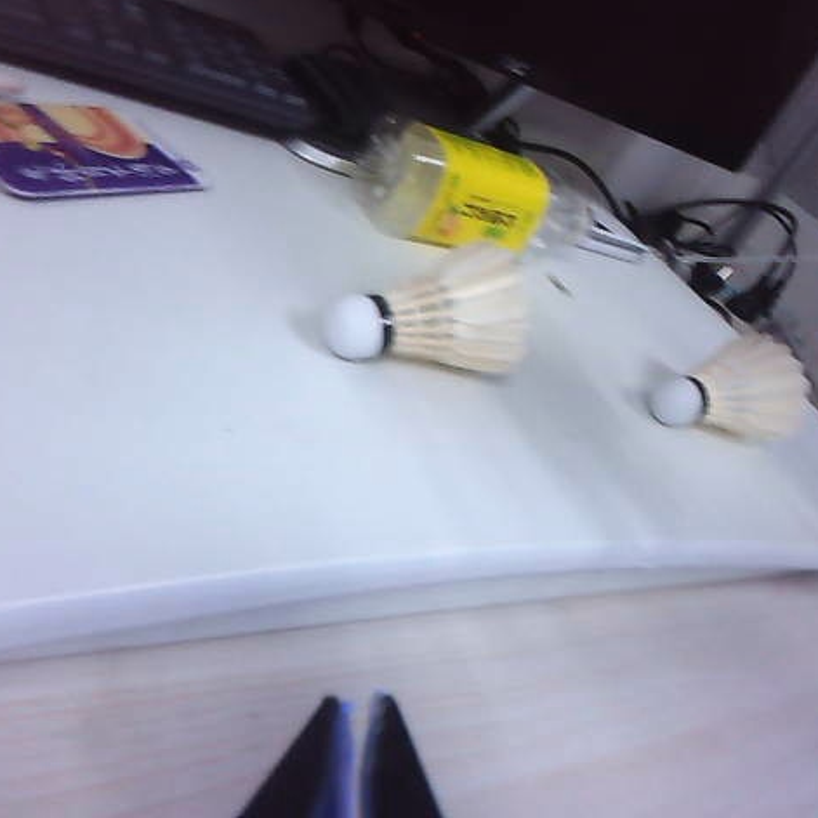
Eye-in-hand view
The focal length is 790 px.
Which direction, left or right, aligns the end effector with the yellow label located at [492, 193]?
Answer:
right
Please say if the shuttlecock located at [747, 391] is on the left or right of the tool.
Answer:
right
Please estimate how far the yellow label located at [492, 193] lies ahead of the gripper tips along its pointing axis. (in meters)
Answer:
0.403
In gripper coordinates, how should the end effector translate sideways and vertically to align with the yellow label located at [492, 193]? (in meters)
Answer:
0.036 to the right, 0.038 down
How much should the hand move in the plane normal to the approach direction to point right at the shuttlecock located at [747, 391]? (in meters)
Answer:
0.185 to the right, 0.138 down
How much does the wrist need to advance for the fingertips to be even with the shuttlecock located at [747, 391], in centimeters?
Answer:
34.3
